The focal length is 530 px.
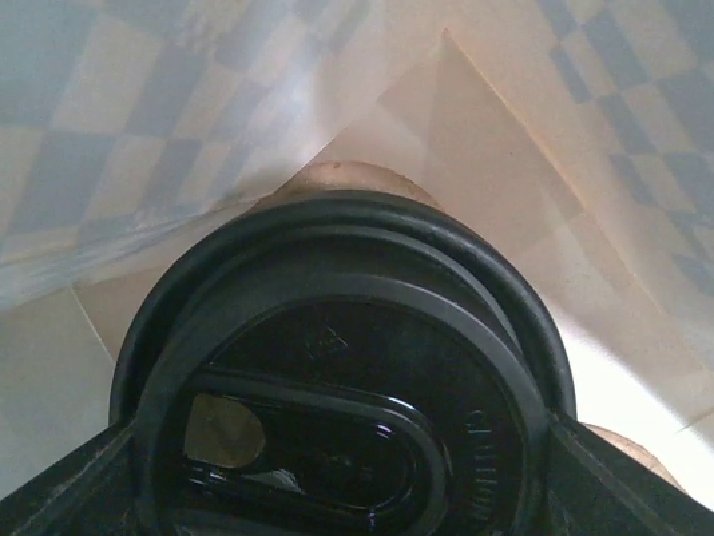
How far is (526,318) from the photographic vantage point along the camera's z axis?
0.095m

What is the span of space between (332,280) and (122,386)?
47 millimetres

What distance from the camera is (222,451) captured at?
0.085 meters

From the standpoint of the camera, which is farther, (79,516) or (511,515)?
(511,515)

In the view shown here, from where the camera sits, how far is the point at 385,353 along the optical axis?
0.081m

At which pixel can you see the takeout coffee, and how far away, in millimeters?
(341, 401), 80 millimeters

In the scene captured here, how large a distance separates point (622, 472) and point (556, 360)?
0.029m

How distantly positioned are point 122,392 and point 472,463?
0.204 feet

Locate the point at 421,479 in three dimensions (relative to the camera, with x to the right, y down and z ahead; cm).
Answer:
(1.0, 3.3, 8.3)

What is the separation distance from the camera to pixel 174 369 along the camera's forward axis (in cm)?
7.8

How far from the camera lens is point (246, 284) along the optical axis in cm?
7.8

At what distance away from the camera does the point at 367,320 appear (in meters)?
0.079

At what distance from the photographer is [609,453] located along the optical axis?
74 mm

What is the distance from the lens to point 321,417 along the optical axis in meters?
0.082

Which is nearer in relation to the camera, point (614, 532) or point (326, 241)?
point (614, 532)

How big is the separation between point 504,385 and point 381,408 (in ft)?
0.062

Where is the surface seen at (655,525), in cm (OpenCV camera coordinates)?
(3.2, 2.8, 5.8)

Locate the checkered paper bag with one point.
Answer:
(107, 94)
